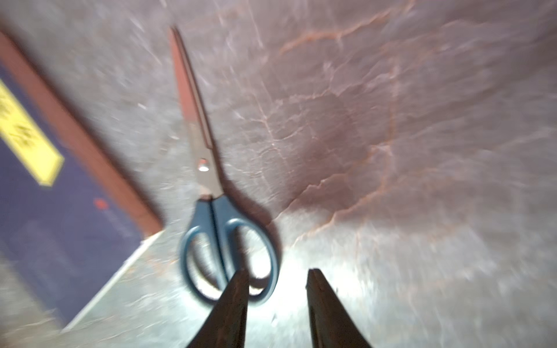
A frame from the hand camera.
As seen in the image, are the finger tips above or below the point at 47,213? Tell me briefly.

In the image, the finger tips are below the point at 47,213.

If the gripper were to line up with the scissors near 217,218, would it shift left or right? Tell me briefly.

In this image, the scissors near 217,218 sits on the gripper's left.

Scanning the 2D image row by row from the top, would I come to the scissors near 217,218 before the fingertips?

Yes.

